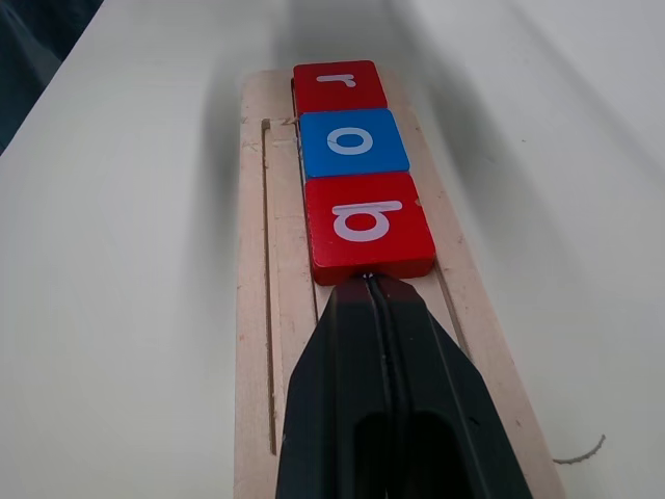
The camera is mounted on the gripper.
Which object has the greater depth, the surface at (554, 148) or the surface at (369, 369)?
the surface at (554, 148)
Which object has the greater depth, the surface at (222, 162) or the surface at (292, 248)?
the surface at (222, 162)
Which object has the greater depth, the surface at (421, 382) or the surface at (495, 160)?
the surface at (495, 160)
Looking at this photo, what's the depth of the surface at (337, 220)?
approximately 10.3 centimeters
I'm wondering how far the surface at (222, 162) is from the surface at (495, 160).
approximately 10.6 centimeters
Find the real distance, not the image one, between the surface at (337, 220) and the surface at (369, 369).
approximately 4.8 centimeters
